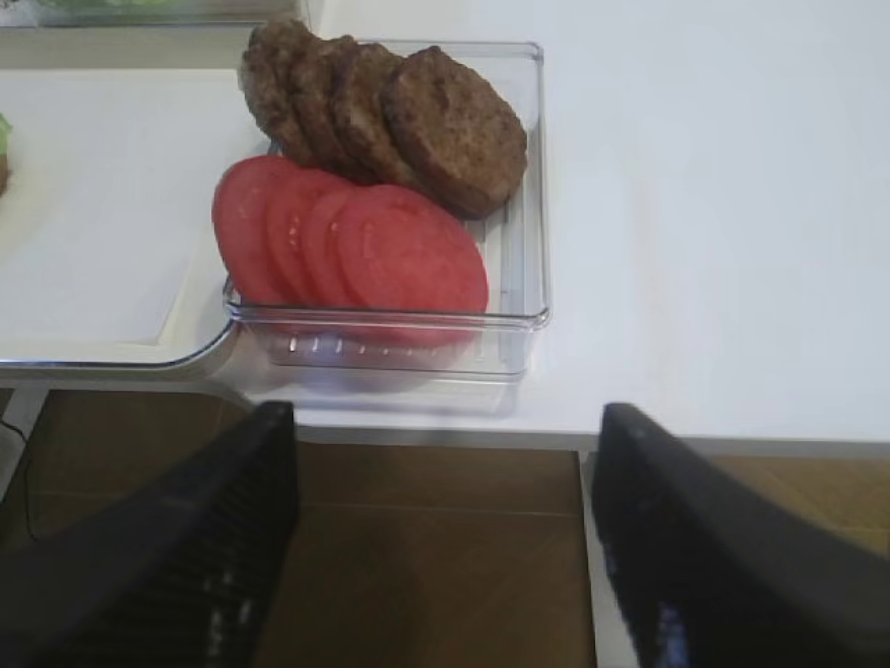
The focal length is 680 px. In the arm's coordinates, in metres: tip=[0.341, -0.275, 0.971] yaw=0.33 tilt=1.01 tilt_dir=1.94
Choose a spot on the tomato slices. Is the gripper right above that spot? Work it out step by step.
Tomato slices: at (349, 251)
Going straight down, the gripper lands at: (473, 633)
Offset right in the image ≈ -0.048 m
Offset up in the image ≈ 0.139 m
Image right, in the arm's axes = (cos(yaw), sin(yaw)) = (cos(0.33), sin(0.33)) = (0.946, 0.324)
Image up, in the arm's axes = (-sin(yaw), cos(yaw)) = (-0.324, 0.946)
Move = offset right · image right + offset up · image up = -0.048 · (0.946, 0.324) + 0.139 · (-0.324, 0.946) = (-0.090, 0.116) m
New position = tip + move = (0.341, -0.275) + (-0.090, 0.116) = (0.251, -0.159) m
Length of the move = √((-0.090)² + 0.116²) = 0.147 m
Lined up (within 0.02 m)? 0.147 ≥ 0.02, so no
